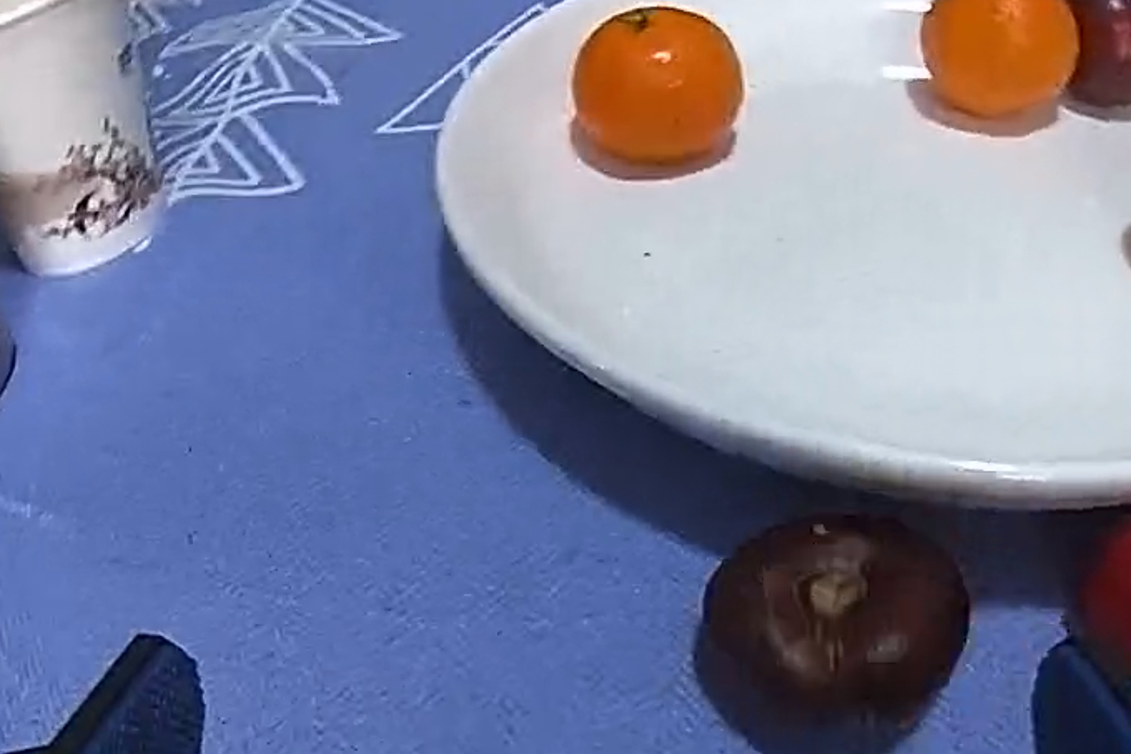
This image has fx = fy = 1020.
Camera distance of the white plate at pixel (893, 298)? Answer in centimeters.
I'd estimate 23.1 cm.
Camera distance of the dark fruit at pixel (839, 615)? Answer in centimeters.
I'd estimate 14.4 cm.
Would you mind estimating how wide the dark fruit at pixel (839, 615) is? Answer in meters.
Best guess: 0.041 m.
